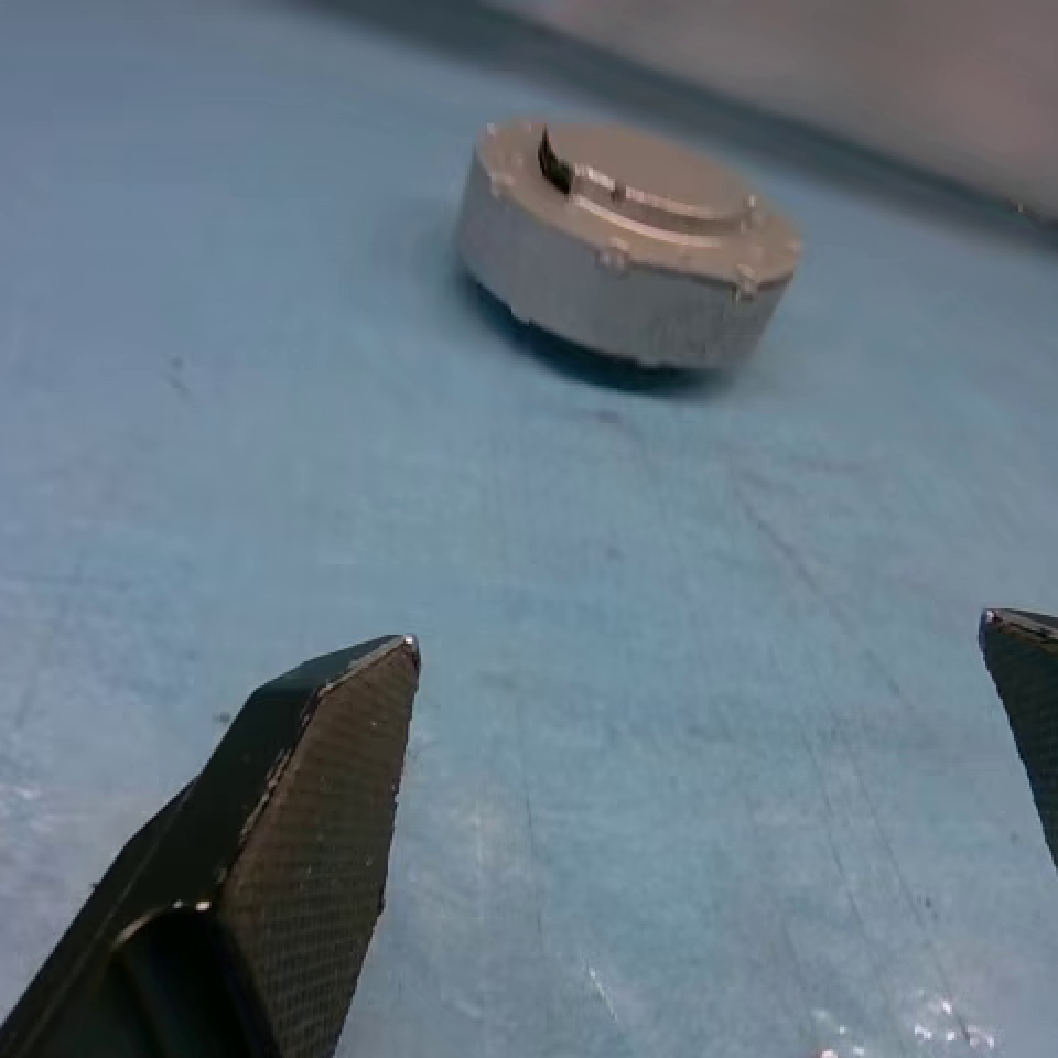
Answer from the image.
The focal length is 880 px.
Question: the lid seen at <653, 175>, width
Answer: Maybe 8.7 cm.

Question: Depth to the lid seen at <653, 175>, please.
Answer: The lid seen at <653, 175> sits about 22.5 cm away.

